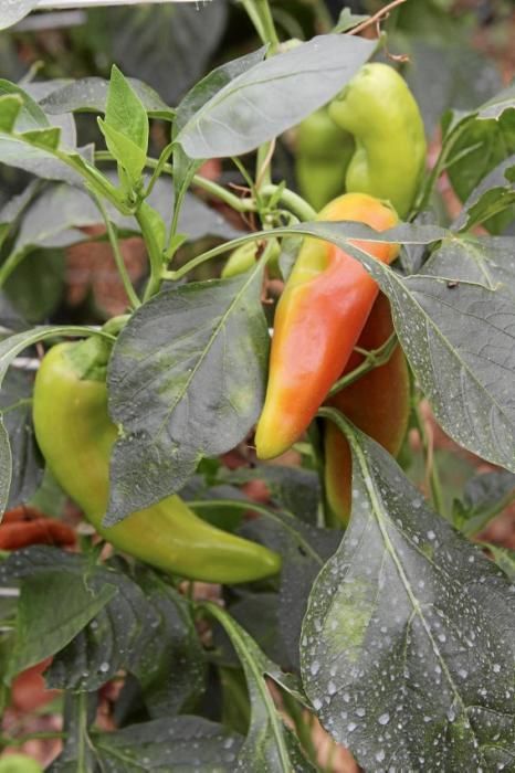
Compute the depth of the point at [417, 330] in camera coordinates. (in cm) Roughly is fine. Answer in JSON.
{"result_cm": 69}
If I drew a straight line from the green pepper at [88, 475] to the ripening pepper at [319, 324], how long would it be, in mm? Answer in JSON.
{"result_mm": 142}
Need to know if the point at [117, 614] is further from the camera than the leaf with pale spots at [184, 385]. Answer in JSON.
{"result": true}
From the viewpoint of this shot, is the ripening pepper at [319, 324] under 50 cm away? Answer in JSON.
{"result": false}
